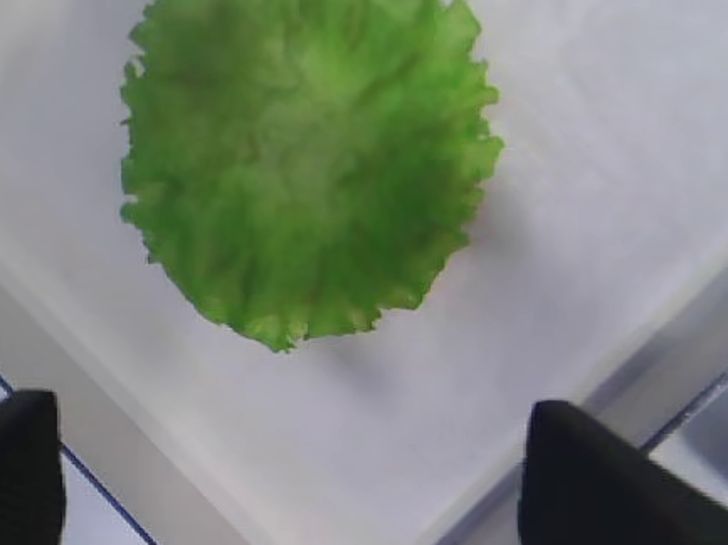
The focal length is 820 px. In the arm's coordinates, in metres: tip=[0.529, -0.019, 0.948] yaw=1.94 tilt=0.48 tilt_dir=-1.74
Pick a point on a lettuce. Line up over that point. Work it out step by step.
Lettuce: at (305, 93)
Going straight down, the gripper lands at: (478, 301)
Error right in the image: about -0.046 m
Error up in the image: about 0.059 m
Image right, in the arm's axes = (cos(yaw), sin(yaw)) = (cos(1.94), sin(1.94)) = (-0.361, 0.933)
Image up, in the arm's axes = (-sin(yaw), cos(yaw)) = (-0.933, -0.361)
Move = error right * image right + error up * image up = -0.046 * (-0.361, 0.933) + 0.059 * (-0.933, -0.361) = (-0.038, -0.064) m
New position = tip + move = (0.529, -0.019) + (-0.038, -0.064) = (0.491, -0.083) m
Length of the move = sqrt((-0.038)^2 + (-0.064)^2) = 0.074 m
Already lined up (within 0.02 m)? 0.074 >= 0.02, so no
